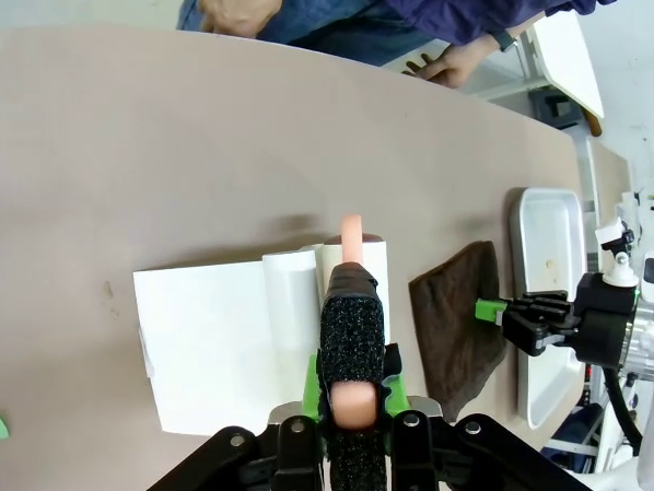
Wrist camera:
How far away does the spot at pixel (595, 477) sit from the point where this was shot?
62.0 centimeters
In terms of distance from the camera, by what margin does the spot at pixel (523, 191) exceed the spot at pixel (295, 96)?
20.1 centimeters
How far away from the viewer does the spot at pixel (570, 248) sit?
67.2 centimeters
The spot at pixel (21, 160) — depth?
17.4 centimeters
From this vantage point, how far off is the spot at pixel (289, 347)?
18.6 centimeters
In this picture, how far from the camera is the spot at pixel (521, 299)?
40.0 centimeters
How much is the distance from the spot at pixel (289, 347) to the spot at pixel (295, 96)?
19.7 centimeters
How far would I have to move to get from the spot at pixel (521, 299) to the spot at pixel (570, 248) in a straight line?
37.9 centimeters
